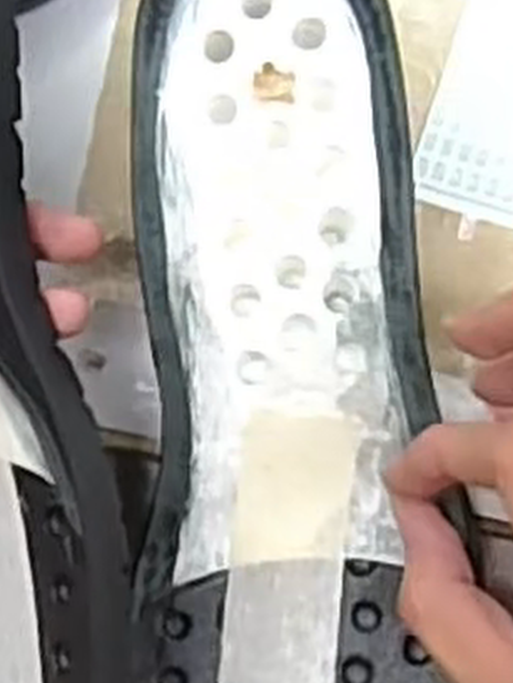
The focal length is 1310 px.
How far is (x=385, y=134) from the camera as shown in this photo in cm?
31.7

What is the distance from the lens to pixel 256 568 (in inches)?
13.65

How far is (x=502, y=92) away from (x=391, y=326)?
8.4 cm

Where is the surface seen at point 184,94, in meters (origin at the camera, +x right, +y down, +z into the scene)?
(-0.018, -0.060, 0.320)

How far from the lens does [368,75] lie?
0.318 metres

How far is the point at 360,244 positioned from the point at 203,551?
92 mm

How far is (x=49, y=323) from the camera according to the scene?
308 millimetres

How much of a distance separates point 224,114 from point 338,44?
3.2 cm

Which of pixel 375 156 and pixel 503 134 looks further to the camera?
pixel 503 134

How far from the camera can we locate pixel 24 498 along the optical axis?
0.998 ft

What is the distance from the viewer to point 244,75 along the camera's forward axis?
321mm

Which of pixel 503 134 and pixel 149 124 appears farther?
pixel 503 134

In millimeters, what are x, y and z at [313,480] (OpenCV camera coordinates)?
(14, 36, 340)

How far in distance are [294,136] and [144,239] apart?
46mm

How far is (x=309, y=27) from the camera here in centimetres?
31.9

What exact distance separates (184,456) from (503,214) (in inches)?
4.35

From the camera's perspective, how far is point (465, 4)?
0.369 metres

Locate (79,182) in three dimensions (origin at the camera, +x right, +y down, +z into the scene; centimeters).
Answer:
(-5.0, -4.5, 37.0)

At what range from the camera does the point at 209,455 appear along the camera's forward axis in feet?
1.103

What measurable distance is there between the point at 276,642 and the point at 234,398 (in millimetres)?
67
